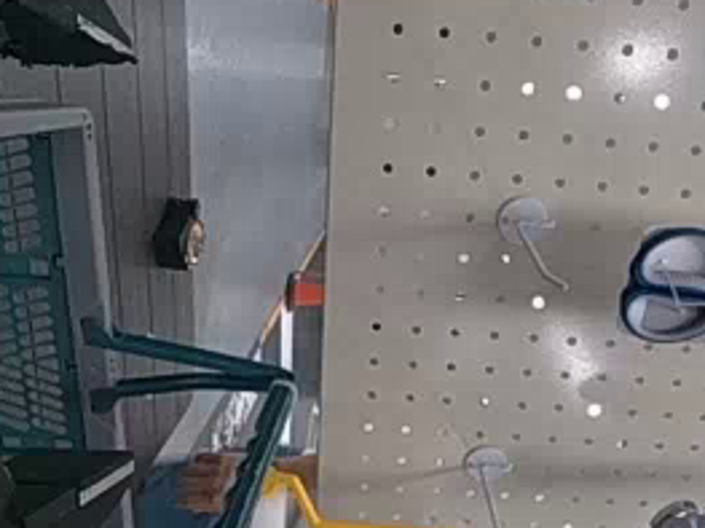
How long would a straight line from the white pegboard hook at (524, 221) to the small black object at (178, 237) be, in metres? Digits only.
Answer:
0.546
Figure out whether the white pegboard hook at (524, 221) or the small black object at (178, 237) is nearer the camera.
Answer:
white pegboard hook
